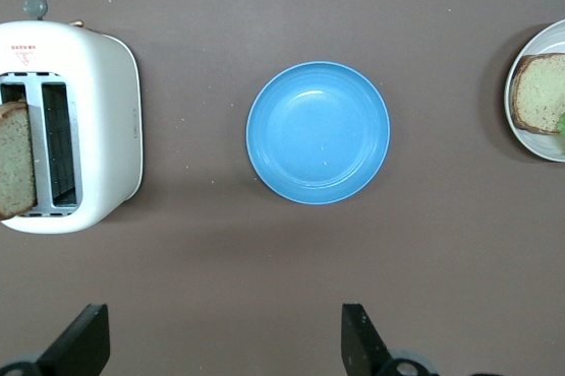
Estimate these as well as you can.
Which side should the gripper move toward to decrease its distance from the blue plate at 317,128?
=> right
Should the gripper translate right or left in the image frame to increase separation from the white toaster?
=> right
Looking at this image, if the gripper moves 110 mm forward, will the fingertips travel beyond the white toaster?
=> no
